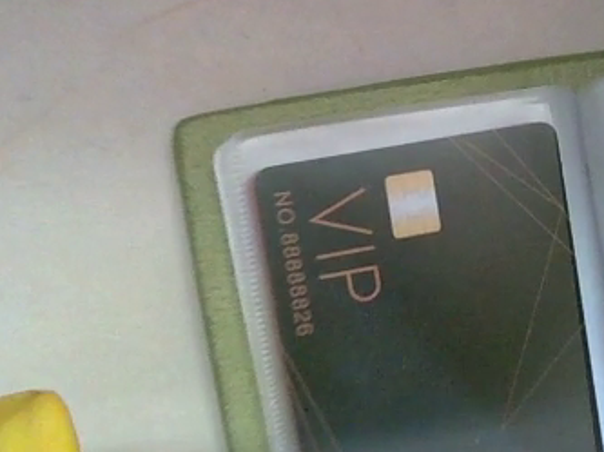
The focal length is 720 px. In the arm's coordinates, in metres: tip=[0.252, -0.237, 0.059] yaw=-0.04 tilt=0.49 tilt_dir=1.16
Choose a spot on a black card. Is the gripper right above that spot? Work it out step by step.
Black card: pixel (430, 343)
Going straight down, the gripper lands at: (380, 360)
Gap right in the image: about 0.009 m
Gap up in the image: about 0.002 m
Image right, in the arm's axes = (cos(yaw), sin(yaw)) = (cos(-0.04), sin(-0.04)) = (0.999, -0.040)
Image up, in the arm's axes = (-sin(yaw), cos(yaw)) = (0.040, 0.999)
Move = gap right * image right + gap up * image up = 0.009 * (0.999, -0.040) + 0.002 * (0.040, 0.999) = (0.009, 0.002) m
Target = tip + move = (0.252, -0.237) + (0.009, 0.002) = (0.261, -0.235) m
Distance to move = sqrt(0.009^2 + 0.002^2) = 0.009 m
Lined up (within 0.02 m)? 0.009 < 0.02, so yes
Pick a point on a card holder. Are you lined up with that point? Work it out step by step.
Card holder: pixel (225, 325)
Going straight down, the gripper lands at: (380, 360)
Gap right in the image: about -0.027 m
Gap up in the image: about 0.005 m
Image right, in the arm's axes = (cos(yaw), sin(yaw)) = (cos(-0.04), sin(-0.04)) = (0.999, -0.040)
Image up, in the arm's axes = (-sin(yaw), cos(yaw)) = (0.040, 0.999)
Move = gap right * image right + gap up * image up = -0.027 * (0.999, -0.040) + 0.005 * (0.040, 0.999) = (-0.027, 0.006) m
Target = tip + move = (0.252, -0.237) + (-0.027, 0.006) = (0.225, -0.231) m
Distance to move = sqrt((-0.027)^2 + 0.006^2) = 0.028 m
Lined up (within 0.02 m)? 0.028 >= 0.02, so no
